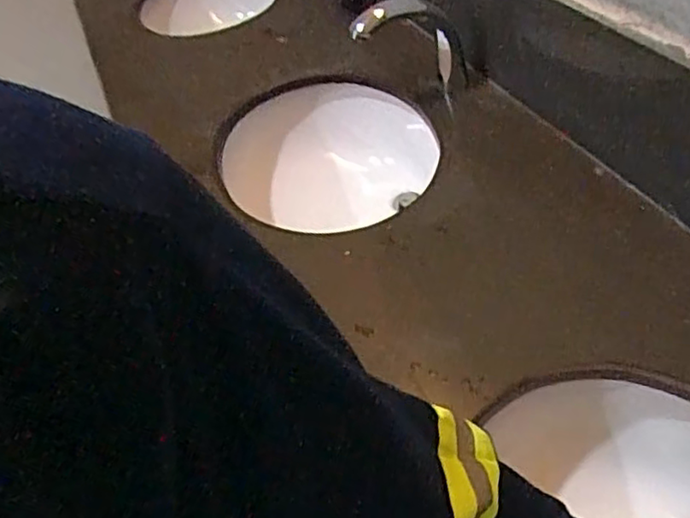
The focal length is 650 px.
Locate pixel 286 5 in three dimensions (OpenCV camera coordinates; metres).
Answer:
(-0.138, -0.610, 1.572)

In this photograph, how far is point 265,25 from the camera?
1630 millimetres

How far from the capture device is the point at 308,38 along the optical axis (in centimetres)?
156.4

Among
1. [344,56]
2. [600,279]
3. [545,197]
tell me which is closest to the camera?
[600,279]

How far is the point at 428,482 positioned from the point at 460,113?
0.819 metres

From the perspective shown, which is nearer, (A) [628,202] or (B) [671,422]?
(B) [671,422]

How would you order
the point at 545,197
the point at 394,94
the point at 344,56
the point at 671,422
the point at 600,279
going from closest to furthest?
the point at 671,422
the point at 600,279
the point at 545,197
the point at 394,94
the point at 344,56

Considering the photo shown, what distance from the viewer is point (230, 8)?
1668 mm

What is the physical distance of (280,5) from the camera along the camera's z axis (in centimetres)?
159.4

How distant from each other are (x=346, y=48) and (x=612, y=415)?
1080 mm

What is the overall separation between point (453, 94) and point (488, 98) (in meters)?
0.060

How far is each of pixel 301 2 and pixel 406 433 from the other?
4.628 feet

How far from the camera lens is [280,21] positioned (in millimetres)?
1602

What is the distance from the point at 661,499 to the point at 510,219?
38.5cm

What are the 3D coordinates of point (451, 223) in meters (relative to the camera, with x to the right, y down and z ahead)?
(0.149, -0.050, 0.899)

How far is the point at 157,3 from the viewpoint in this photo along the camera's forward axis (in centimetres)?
175.3

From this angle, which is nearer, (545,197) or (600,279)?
(600,279)

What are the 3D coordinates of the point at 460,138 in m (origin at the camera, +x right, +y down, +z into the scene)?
(0.193, -0.201, 1.062)

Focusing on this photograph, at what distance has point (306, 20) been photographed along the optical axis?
1.544 metres

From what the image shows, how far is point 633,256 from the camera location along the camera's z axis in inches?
30.42

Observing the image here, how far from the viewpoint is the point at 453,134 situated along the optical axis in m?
1.068

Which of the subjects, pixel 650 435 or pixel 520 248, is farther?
pixel 520 248

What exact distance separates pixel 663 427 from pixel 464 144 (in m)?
0.546
